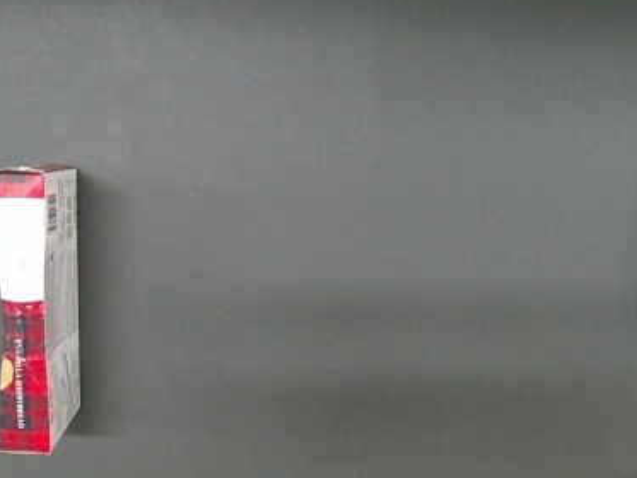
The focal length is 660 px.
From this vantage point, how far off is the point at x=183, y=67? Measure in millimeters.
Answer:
517mm
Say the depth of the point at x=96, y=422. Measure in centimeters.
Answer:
54.4cm
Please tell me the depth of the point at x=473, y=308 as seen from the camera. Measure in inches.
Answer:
22.5in
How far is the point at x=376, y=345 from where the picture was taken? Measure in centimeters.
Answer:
56.5cm
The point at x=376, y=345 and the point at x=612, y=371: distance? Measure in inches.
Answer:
8.1in
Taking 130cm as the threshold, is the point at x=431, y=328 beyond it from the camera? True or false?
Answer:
false
